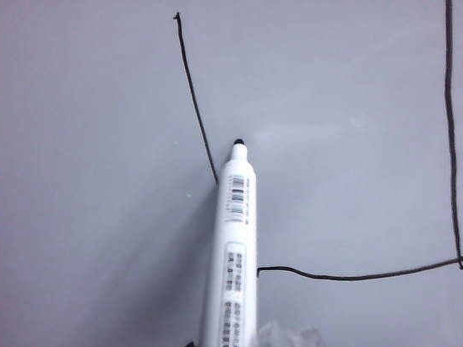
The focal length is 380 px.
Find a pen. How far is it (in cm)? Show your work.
Location: (231, 279)
Edge pixels: (210, 273), (256, 279)
Span in pixels = √((256 − 210)² + (279 − 273)²) = 46 px
Actual span ≈ 1.3 cm
Distance = focal length × actual span ÷ span in pixels = 380 × 1.3 ÷ 46 = 10.7 cm
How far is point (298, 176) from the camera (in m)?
0.161
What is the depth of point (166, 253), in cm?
17.2
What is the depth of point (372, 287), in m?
0.174
